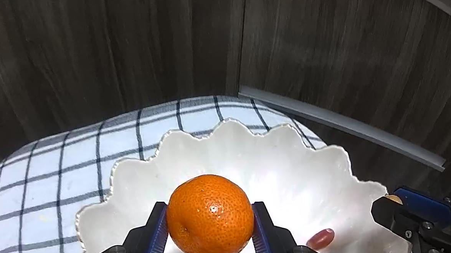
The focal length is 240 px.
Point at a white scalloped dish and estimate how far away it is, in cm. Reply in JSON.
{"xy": [288, 155], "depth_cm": 24.2}
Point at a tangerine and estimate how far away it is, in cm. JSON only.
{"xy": [209, 218], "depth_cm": 9.5}
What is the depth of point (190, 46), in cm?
49.9
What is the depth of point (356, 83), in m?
0.391
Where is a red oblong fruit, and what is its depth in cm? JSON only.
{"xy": [321, 238], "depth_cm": 20.0}
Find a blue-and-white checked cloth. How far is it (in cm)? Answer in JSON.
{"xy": [39, 193], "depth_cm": 25.0}
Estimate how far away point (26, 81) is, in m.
0.384
